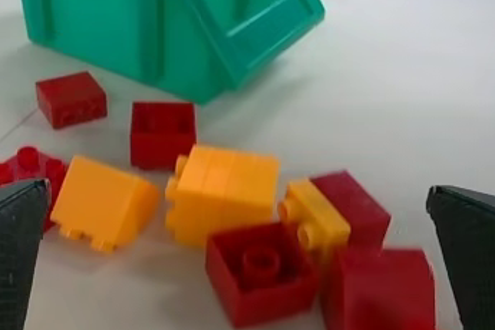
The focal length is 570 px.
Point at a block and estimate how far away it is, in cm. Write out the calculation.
Position in the image: (106, 204)
Opposite edges: (61, 191), (147, 224)
Span in the image = sqrt((147 - 61)^2 + (224 - 191)^2) = 92 px
True span: about 3.9 cm
Distance = focal length * true span / span in the image = 570 * 3.9 / 92 = 24.2 cm
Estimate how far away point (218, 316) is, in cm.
21.2
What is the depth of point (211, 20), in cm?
30.8
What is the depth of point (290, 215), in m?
0.223
